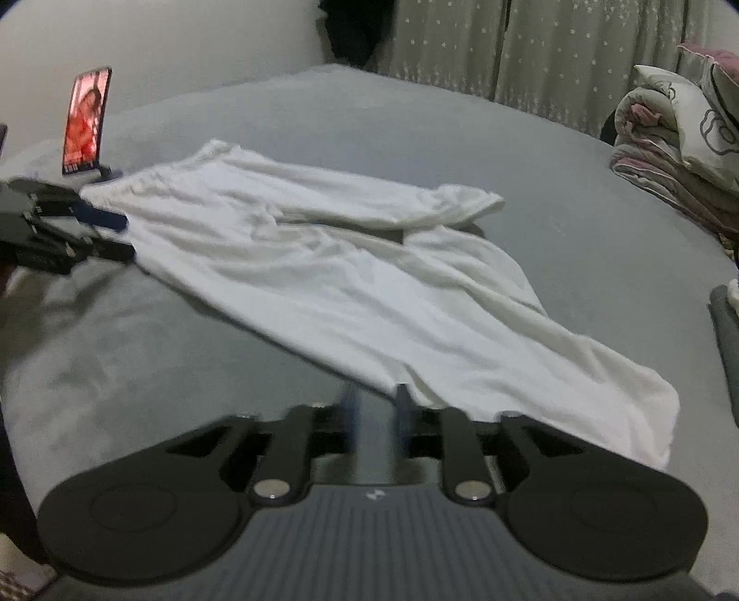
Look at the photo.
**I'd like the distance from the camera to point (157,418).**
~0.16 metres

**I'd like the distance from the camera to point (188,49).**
~1.34 metres

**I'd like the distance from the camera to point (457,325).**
~0.22 metres

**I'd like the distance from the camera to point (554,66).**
~1.62 metres

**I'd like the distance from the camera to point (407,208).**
~0.30 metres

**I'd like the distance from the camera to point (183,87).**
~1.45 metres

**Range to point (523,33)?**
~1.59 metres

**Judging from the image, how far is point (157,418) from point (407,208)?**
~0.25 metres

